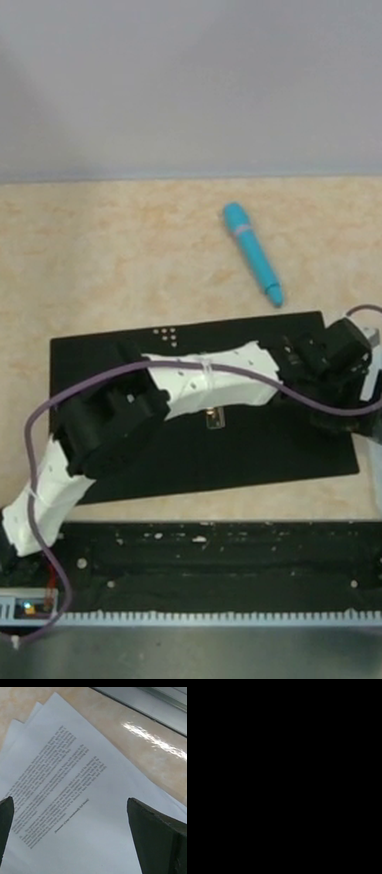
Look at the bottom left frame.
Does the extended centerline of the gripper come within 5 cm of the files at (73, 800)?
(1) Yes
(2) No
(2) No
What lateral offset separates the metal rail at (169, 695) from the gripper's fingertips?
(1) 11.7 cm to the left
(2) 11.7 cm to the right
(2) 11.7 cm to the right
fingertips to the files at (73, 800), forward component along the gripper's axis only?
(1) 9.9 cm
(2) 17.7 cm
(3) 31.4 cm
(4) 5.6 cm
(4) 5.6 cm
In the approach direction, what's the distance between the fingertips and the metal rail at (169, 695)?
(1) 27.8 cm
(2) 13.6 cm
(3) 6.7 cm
(2) 13.6 cm
